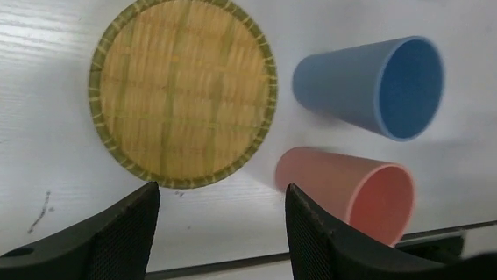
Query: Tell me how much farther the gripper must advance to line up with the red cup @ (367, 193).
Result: 4.3 in
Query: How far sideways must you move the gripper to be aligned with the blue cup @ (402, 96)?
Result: right 6.6 in
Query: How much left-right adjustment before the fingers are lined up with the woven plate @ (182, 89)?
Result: left 1.7 in
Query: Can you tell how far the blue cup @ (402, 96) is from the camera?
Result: 13.0 in
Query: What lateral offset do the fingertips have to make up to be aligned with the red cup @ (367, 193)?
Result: right 5.6 in
